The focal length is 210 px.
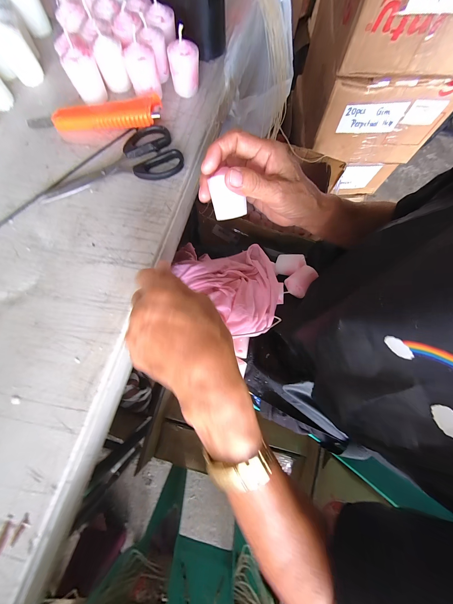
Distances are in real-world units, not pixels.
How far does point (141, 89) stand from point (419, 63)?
0.58 m

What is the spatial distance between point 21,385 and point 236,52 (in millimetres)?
520

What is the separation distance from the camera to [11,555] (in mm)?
170

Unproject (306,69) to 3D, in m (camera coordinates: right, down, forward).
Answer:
(0.232, -0.679, 0.611)

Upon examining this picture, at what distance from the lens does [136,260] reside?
236mm

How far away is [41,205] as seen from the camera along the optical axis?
0.811ft

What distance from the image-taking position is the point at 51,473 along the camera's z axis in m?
0.19

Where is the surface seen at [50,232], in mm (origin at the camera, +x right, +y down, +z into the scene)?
(-203, -80, 241)

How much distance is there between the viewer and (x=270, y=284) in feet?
1.07

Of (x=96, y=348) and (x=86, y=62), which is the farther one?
(x=86, y=62)

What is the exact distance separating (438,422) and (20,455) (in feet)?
1.07

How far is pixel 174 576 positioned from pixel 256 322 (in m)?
0.47

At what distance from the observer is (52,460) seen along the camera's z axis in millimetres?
188

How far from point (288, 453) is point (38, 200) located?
0.76 m

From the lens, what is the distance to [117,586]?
39.5 centimetres

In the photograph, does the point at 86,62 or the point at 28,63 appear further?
the point at 28,63

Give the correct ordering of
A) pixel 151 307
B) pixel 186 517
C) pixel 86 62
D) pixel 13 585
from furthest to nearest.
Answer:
pixel 186 517 → pixel 86 62 → pixel 13 585 → pixel 151 307

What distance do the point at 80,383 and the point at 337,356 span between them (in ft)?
0.78

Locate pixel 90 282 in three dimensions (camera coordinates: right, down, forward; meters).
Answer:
(-0.148, -0.021, 0.227)

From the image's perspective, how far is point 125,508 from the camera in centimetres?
78.2

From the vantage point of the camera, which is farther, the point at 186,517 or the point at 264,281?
the point at 186,517

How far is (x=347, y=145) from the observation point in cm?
61.2

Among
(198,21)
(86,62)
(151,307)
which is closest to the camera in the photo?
(151,307)
